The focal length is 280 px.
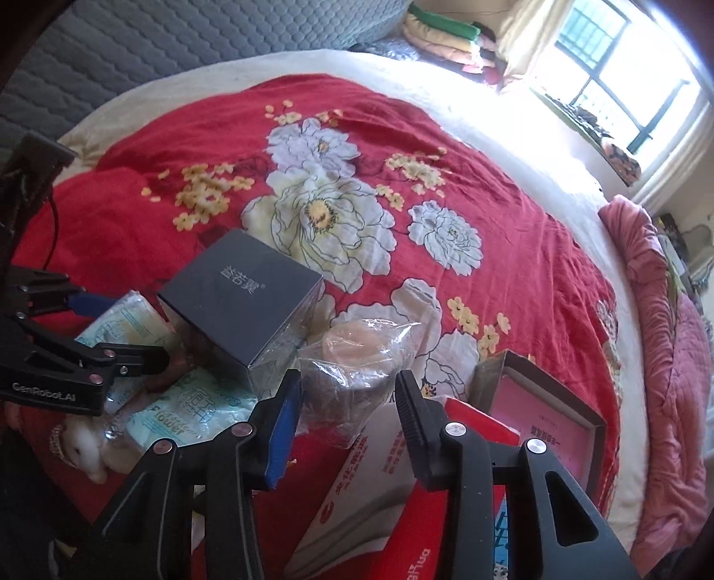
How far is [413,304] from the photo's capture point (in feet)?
0.77

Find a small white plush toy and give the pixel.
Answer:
(85, 451)

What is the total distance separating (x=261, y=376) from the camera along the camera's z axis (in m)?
0.15

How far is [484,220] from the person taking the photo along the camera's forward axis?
1.148 ft

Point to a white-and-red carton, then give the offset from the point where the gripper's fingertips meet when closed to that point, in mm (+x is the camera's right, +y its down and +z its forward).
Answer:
(371, 482), offset (8, 50, -14)

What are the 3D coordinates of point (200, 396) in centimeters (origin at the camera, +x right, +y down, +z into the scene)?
(-8.8, 5.3, 13.7)

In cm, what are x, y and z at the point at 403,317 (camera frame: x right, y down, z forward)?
(4.3, 1.0, 22.8)

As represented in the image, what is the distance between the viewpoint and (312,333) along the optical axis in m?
0.21

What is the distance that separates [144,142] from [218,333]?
1.065 feet

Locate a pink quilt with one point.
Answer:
(670, 357)

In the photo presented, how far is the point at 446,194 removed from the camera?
35.2 cm

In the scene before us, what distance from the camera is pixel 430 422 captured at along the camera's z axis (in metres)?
0.08

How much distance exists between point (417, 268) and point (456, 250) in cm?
7.3

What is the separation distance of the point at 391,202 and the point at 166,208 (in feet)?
0.81

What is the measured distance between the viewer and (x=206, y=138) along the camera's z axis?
27.0 cm

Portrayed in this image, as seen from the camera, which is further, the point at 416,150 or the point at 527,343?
the point at 416,150

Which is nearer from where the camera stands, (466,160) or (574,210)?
(466,160)

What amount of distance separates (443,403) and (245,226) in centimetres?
21.5

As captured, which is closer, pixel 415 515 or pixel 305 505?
pixel 415 515

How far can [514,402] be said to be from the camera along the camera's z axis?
0.714 ft
